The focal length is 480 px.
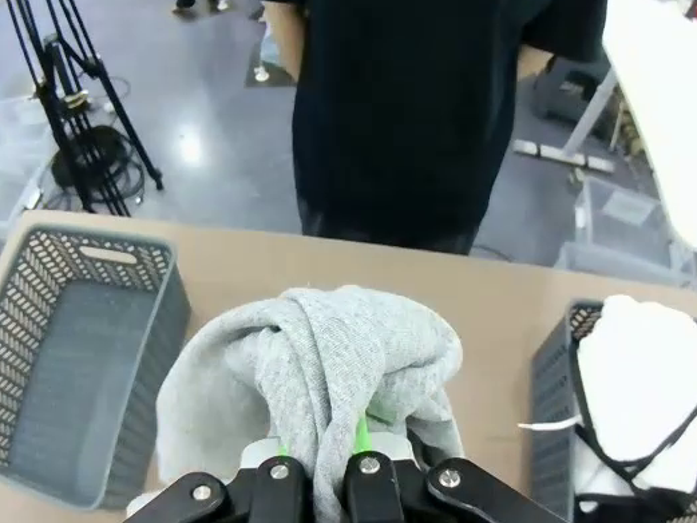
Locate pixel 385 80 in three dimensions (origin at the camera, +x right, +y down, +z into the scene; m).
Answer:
(0.046, -0.226, 0.579)

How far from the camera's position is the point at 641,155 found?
214.6cm

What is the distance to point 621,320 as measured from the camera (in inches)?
17.58

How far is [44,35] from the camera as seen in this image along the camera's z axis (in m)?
2.401

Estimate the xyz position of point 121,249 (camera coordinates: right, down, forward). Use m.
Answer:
(-0.270, -0.017, 0.535)

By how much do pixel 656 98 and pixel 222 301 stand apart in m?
1.079

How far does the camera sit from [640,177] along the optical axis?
6.784 feet

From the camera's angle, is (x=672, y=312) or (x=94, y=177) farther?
(x=94, y=177)

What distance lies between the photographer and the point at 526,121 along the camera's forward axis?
7.182 ft

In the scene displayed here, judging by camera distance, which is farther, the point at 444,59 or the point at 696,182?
the point at 696,182

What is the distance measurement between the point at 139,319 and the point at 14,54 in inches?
117.67

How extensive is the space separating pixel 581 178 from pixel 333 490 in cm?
214.4

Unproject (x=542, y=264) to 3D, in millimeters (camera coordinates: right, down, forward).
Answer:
(739, 5, 1757)

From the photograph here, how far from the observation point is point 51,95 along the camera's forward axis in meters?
1.222

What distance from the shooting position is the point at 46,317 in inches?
22.49

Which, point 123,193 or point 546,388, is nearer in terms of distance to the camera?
point 546,388

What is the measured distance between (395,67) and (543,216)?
1.515 meters

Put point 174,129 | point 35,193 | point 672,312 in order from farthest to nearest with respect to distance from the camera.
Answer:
point 174,129, point 35,193, point 672,312

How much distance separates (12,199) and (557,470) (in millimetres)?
2192

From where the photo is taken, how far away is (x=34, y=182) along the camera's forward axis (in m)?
1.640

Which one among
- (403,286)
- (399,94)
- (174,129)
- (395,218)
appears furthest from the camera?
(174,129)

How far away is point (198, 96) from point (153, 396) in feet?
6.427

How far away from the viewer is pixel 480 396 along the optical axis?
57.0 cm
